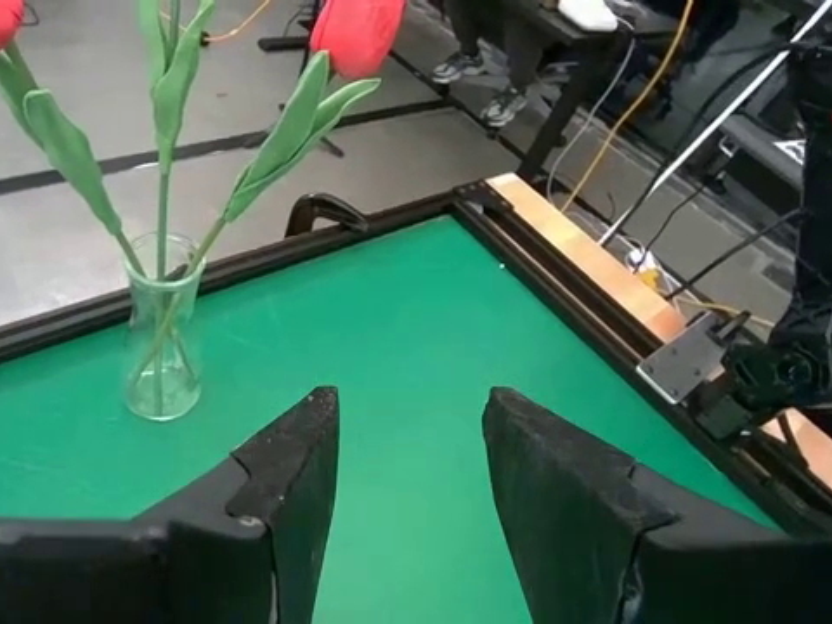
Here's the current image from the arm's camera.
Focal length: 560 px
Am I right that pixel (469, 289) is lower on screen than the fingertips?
No.
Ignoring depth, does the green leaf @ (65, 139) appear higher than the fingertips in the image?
Yes.
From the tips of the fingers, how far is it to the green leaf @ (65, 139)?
It measures 201 millimeters.
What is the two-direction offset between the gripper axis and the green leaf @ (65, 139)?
It's 128 millimeters to the left and 46 millimeters up.
